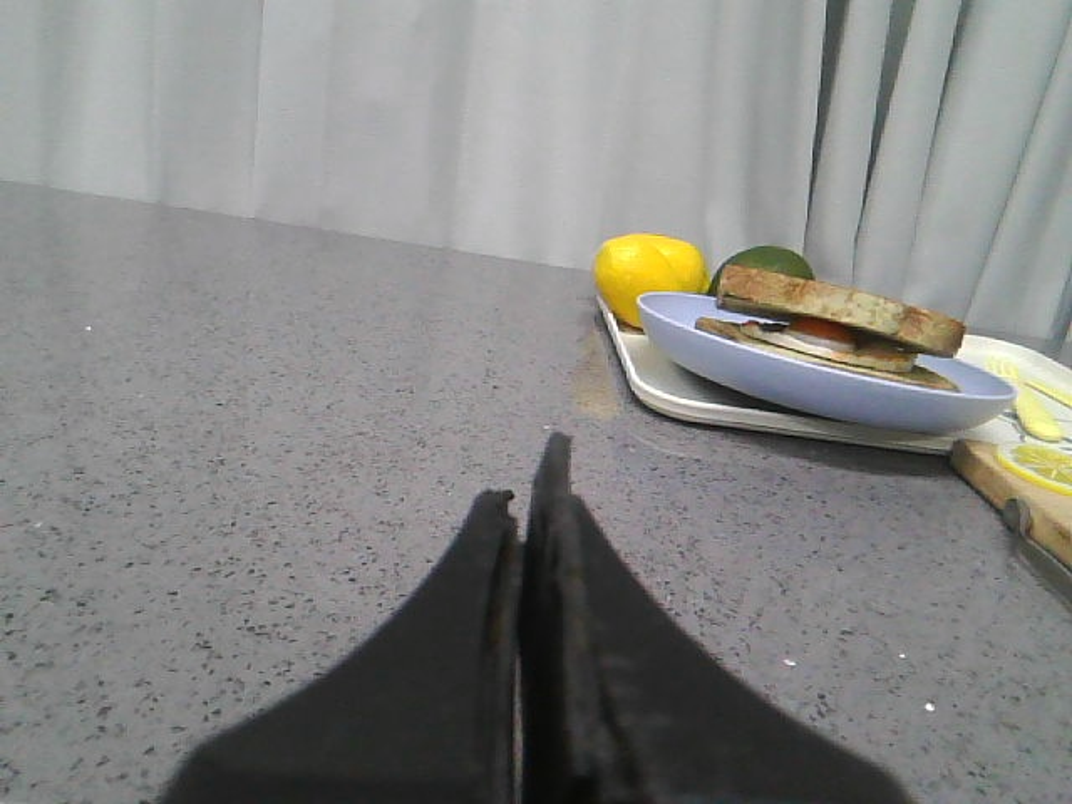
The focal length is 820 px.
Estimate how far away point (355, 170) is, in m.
0.757
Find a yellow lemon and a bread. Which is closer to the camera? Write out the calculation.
Yellow lemon: at (639, 263), depth ≈ 57.9 cm
Bread: at (754, 292), depth ≈ 46.9 cm
Depths: 46.9 < 57.9
Closer to the camera: bread
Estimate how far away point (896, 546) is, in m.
0.360
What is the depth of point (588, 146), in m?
0.762
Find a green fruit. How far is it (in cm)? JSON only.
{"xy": [783, 258], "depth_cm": 64.9}
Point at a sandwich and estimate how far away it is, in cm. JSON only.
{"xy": [816, 322], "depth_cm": 47.6}
